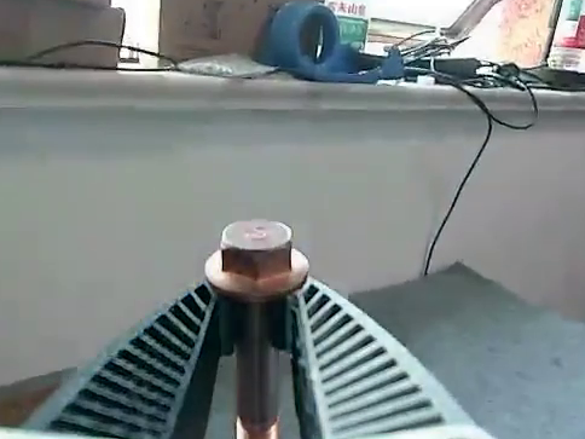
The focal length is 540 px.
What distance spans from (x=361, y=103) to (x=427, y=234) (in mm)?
239

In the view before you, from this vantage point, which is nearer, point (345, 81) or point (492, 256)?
point (345, 81)

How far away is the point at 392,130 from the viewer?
630 millimetres

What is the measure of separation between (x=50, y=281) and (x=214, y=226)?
0.500ft

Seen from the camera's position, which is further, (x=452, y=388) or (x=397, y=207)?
(x=397, y=207)

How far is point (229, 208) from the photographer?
524 mm

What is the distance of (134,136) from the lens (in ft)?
1.461

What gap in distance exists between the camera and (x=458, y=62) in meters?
0.708

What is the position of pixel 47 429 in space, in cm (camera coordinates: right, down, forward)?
(-3.5, 3.0, 7.9)

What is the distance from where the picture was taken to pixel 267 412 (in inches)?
4.85

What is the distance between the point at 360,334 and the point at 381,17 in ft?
3.701

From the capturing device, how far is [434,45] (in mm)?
723

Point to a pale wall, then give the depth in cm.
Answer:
[67,215], 43.1 cm

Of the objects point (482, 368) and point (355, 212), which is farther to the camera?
point (355, 212)

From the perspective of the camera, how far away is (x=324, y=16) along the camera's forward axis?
1.754 feet

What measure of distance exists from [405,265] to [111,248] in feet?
1.299

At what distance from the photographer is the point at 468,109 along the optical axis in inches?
27.63

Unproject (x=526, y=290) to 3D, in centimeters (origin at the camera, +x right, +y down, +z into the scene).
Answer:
(38.5, 11.7, 92.3)

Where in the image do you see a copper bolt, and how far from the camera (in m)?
[256,324], 0.114 m
